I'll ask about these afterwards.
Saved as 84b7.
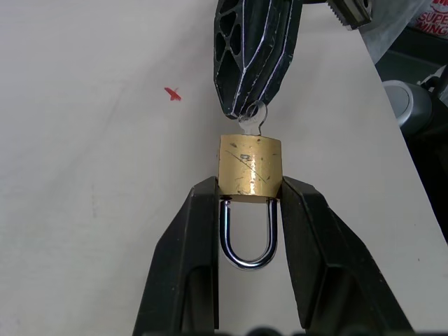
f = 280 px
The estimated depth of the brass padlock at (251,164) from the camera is 9.3 centimetres.
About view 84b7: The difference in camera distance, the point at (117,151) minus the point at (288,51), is 7.6 centimetres.
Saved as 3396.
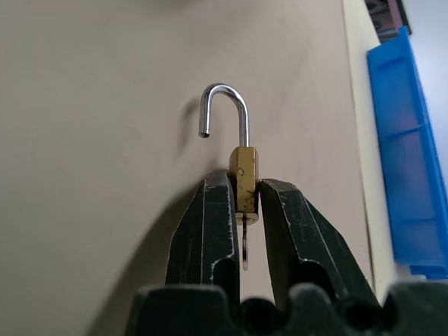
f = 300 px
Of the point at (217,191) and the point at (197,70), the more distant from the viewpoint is the point at (197,70).
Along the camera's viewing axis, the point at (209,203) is 8.0 centimetres out.
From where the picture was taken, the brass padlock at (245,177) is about 10.0 centimetres away.
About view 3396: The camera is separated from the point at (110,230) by 7.8 centimetres.
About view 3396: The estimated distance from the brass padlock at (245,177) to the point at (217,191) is 1.6 centimetres.
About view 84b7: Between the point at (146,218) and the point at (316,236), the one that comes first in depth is the point at (316,236).
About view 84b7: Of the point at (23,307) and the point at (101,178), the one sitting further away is the point at (101,178).
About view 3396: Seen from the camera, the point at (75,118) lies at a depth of 7.7 centimetres.
